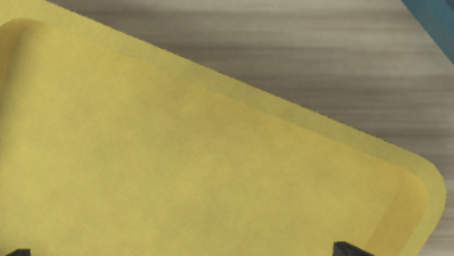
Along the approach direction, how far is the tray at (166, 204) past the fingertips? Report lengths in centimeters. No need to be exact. 6 cm.
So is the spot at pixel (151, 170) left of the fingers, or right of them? Left.
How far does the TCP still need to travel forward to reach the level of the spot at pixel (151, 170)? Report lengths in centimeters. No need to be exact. 6 cm.
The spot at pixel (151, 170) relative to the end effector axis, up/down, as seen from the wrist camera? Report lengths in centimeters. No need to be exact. Up 1 cm.
